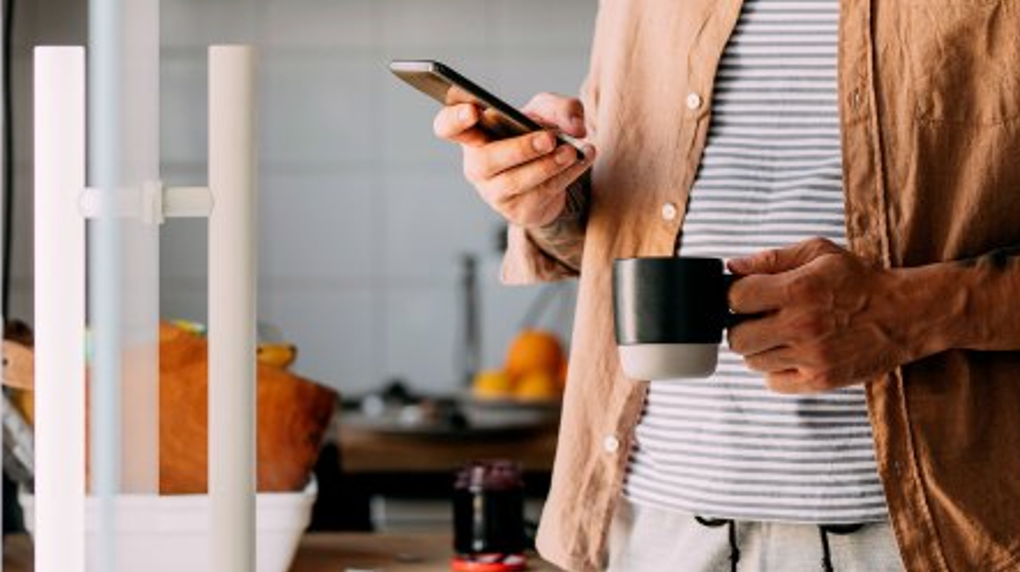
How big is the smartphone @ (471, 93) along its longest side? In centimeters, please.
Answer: 14.2
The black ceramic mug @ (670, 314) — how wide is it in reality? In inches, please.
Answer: 3.2
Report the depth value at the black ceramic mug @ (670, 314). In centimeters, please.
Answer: 208.7
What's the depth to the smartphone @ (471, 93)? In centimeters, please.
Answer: 211.3
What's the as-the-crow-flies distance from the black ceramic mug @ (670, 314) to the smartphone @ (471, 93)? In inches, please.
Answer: 8.0
